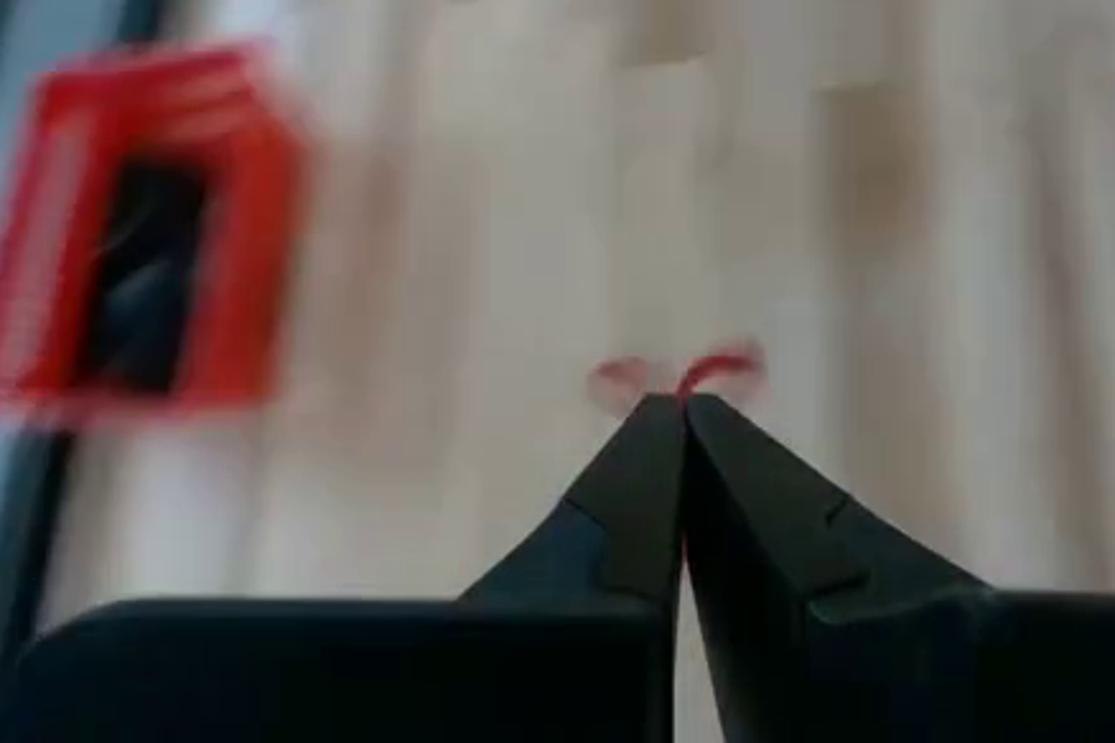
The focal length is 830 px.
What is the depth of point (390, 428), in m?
0.33
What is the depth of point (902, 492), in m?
0.27
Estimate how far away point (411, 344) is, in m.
0.33
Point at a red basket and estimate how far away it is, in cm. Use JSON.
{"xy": [126, 232], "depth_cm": 33.8}
